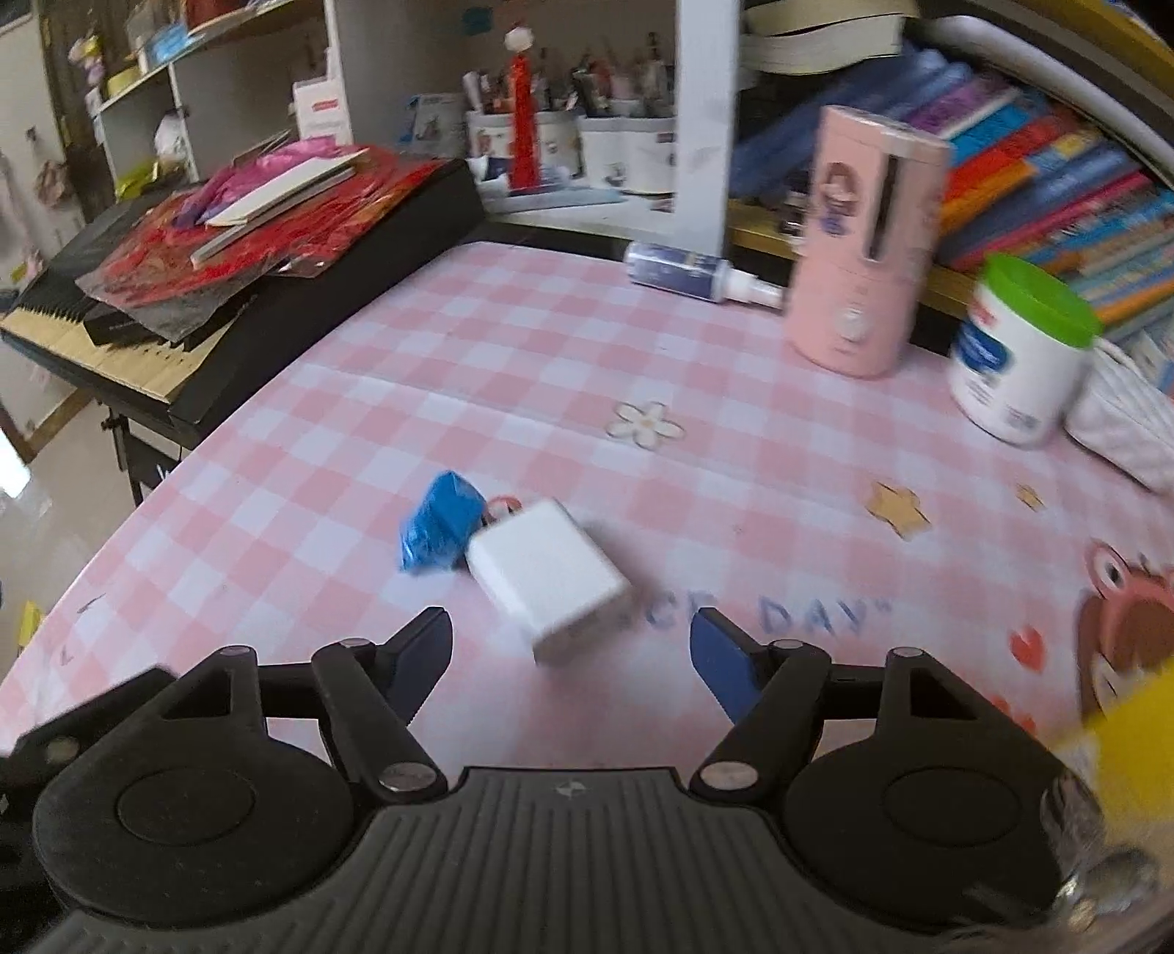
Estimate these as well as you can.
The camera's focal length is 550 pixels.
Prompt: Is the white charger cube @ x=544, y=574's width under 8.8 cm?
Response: yes

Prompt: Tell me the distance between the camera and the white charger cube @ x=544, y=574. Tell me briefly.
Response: Depth: 19.9 cm.

